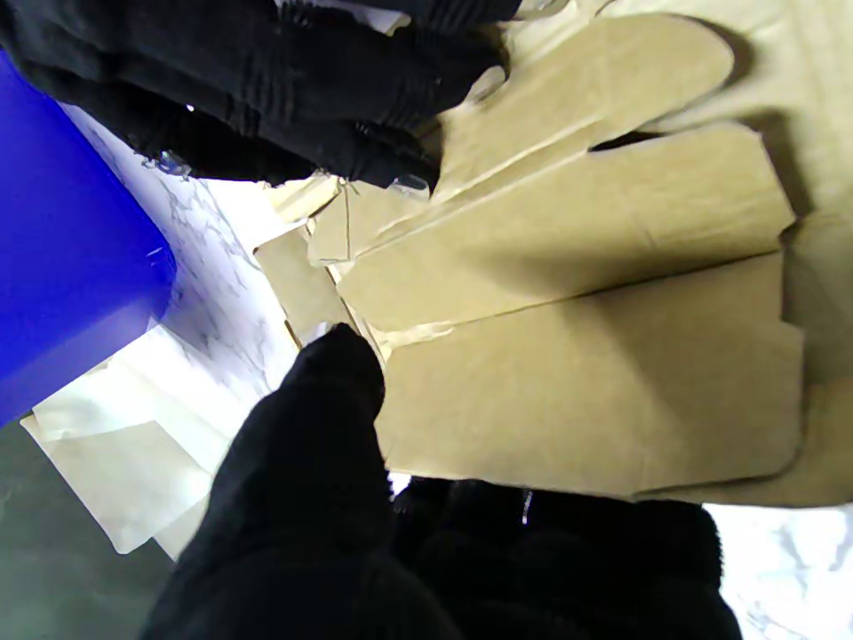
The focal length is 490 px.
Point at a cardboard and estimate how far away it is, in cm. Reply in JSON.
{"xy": [662, 207], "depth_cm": 10.8}
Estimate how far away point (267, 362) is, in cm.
33.1
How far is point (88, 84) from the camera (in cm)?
12.6
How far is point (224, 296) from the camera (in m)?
0.316
